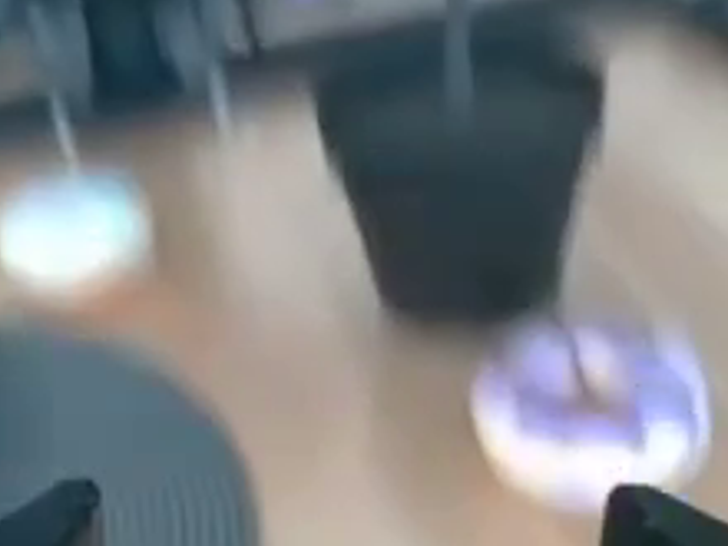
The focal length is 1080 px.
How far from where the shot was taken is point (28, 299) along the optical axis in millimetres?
532

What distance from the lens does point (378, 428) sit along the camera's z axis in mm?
417

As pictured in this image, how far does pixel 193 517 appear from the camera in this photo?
1.260ft

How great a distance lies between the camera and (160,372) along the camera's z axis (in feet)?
1.520

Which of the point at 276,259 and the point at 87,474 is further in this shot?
the point at 276,259

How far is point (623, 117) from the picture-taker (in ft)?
2.028

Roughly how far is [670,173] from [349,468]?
0.832ft

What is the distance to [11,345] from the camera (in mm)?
492

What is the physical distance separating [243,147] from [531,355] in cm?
30.4

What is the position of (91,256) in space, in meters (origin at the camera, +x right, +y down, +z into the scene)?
(-0.139, -0.008, 0.537)

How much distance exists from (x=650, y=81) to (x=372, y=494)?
0.362 m

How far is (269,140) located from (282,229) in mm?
108

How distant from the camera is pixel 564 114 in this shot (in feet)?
1.473

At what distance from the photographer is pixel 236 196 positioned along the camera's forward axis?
23.50 inches

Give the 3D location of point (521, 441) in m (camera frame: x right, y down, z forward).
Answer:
(0.054, 0.059, 0.377)

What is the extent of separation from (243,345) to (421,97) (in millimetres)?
134

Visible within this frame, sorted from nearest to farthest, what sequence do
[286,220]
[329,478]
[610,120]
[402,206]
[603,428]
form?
[603,428], [329,478], [402,206], [286,220], [610,120]

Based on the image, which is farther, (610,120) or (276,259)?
(610,120)

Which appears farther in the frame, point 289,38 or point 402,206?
point 289,38

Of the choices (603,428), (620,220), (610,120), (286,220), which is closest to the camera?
(603,428)

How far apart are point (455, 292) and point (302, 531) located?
0.136m

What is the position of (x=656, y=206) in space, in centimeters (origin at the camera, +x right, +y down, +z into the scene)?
(13.8, -3.0, 53.2)

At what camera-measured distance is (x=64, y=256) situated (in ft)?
1.761
